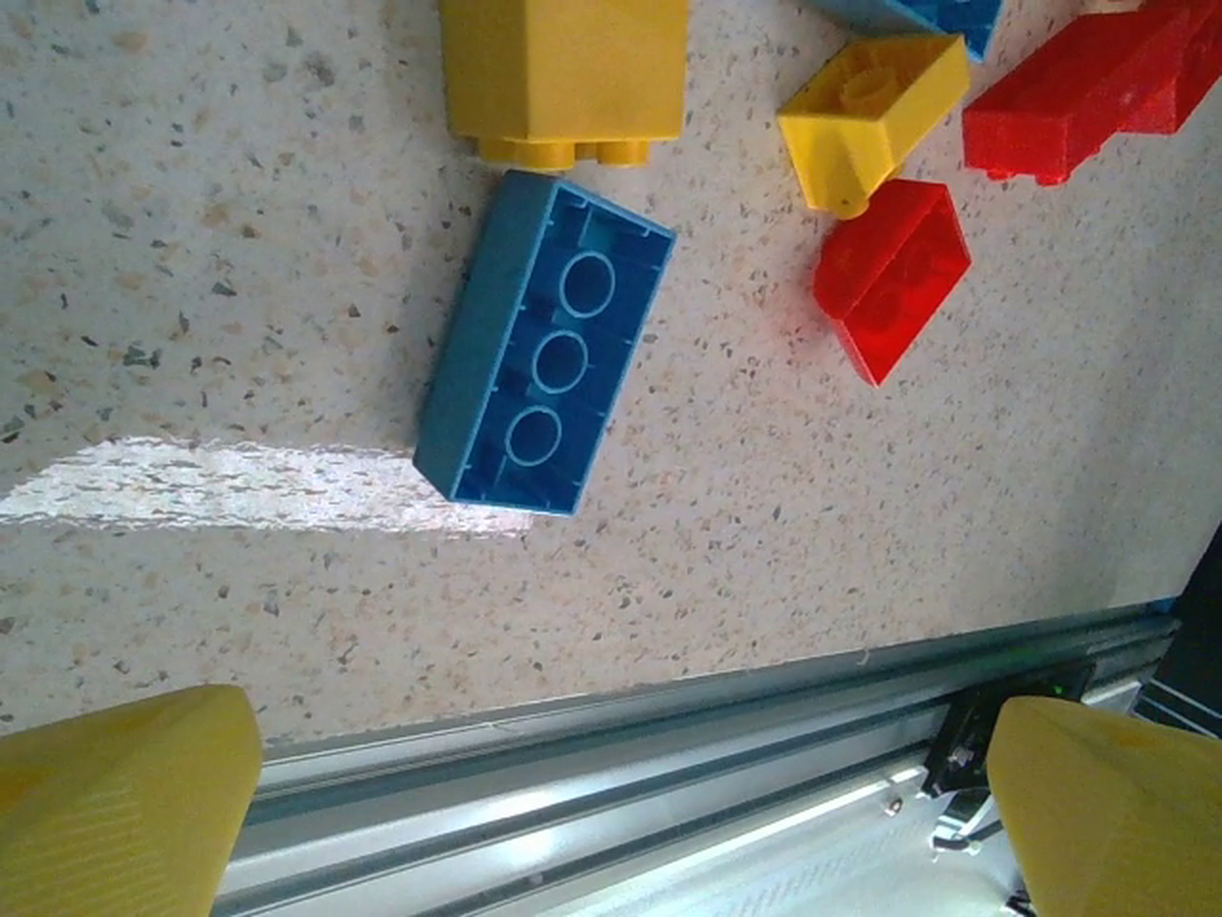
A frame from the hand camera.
- Quick check: width of the red wedge located at x=894, y=276?
[1] 23 mm
[2] 50 mm
[3] 11 mm
- 2
- How much distance separates the camera from the yellow lego located at x=564, y=67?
[1] 556 mm
[2] 253 mm
[3] 53 mm
[4] 116 mm
- 4
- what's the real distance the blue lego located at x=547, y=344 to the red wedge located at x=894, y=276
[1] 653 mm
[2] 107 mm
[3] 195 mm
[4] 357 mm
- 2
